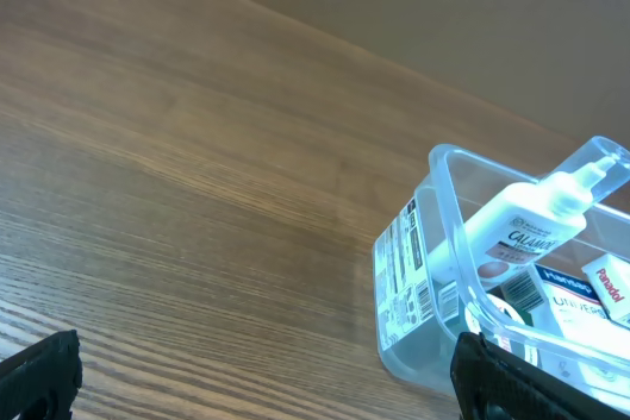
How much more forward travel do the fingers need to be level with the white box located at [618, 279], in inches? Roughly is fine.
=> 6 in.
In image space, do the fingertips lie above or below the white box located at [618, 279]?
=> Below.
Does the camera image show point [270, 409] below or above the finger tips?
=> Below.
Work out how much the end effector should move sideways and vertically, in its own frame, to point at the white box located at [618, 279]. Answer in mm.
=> 255 mm right, 92 mm down.
